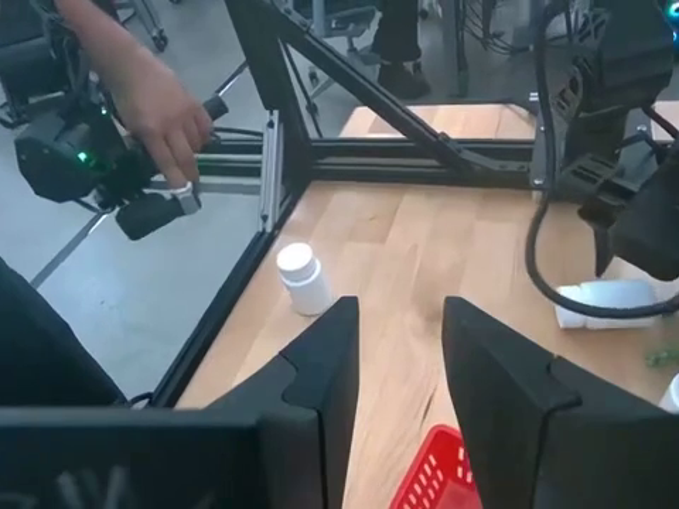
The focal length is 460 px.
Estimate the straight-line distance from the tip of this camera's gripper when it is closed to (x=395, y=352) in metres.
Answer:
0.323

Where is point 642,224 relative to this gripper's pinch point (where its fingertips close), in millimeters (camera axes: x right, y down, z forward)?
(196, -40, 200)

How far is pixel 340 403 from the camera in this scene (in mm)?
78

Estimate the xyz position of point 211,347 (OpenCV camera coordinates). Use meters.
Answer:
(-0.132, 0.096, 0.480)

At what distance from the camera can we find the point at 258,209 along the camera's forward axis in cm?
65.1

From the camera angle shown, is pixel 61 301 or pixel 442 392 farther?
pixel 61 301

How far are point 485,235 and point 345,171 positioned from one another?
0.216m

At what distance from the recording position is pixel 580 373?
66mm

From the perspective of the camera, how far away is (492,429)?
7.4 cm

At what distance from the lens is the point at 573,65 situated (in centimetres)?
34.6

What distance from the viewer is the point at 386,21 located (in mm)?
2220

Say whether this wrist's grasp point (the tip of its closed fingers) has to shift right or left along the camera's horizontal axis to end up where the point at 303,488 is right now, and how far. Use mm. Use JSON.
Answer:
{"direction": "left", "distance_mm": 19}

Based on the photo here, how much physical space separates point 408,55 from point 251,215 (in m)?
1.945

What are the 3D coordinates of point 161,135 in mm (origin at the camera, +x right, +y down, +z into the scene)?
(-148, -100, 389)

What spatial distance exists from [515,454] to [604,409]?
1.5cm

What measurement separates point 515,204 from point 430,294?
0.160 m

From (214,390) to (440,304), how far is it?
23.3 cm

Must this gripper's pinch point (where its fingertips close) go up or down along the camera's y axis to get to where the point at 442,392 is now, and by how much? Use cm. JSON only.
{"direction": "down", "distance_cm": 9.7}

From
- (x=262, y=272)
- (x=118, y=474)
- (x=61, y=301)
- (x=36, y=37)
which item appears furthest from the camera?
(x=61, y=301)

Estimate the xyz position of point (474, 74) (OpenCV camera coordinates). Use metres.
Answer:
(0.608, -0.810, 2.036)

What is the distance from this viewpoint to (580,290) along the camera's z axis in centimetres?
39.6

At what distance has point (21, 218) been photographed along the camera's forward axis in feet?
8.233

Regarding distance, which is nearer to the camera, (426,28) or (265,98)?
(265,98)

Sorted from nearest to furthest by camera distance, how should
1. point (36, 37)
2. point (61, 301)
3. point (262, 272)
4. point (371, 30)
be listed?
point (36, 37) < point (262, 272) < point (61, 301) < point (371, 30)

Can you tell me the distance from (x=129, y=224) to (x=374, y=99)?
0.293 meters

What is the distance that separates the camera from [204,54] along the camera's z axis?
3.672m

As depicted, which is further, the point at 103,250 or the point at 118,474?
the point at 103,250
